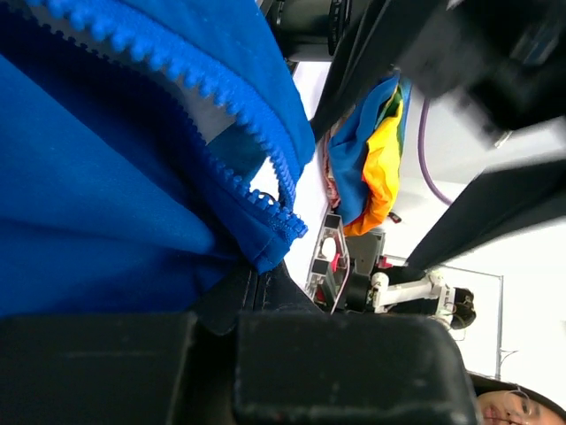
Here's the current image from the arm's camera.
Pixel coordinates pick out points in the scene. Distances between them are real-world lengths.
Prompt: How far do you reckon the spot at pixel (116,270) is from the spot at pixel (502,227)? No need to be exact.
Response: 6 inches

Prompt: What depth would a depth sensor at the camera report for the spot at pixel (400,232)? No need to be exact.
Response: 104 inches

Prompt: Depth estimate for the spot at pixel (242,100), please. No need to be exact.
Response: 4 inches

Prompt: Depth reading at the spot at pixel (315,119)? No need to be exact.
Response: 6 inches

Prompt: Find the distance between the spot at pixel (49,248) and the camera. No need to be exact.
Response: 4 inches

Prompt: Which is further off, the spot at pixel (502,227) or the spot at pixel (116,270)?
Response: the spot at pixel (502,227)

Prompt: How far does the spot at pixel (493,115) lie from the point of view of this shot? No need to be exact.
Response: 7 inches

